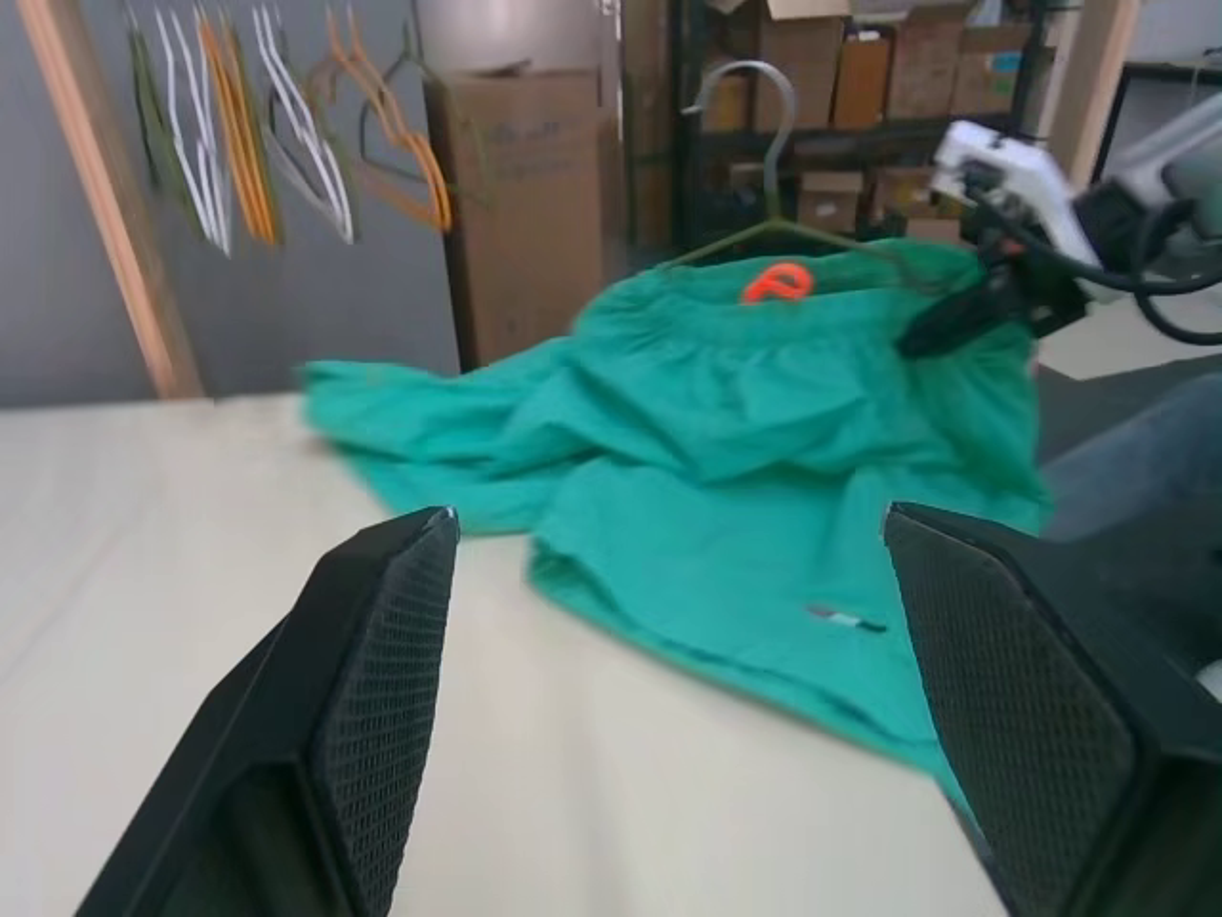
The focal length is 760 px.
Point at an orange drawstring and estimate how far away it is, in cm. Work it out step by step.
Location: (774, 285)
Opposite edges: (750, 283), (813, 280)
Size in the image = √((813 - 750)² + (283 - 280)²) = 63 px
Real size ≈ 3.7 cm
Depth = focal length × real size / size in the image = 760 × 3.7 / 63 = 44.6 cm
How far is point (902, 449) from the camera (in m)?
0.42
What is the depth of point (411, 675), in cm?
8.2
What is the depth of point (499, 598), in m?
0.36
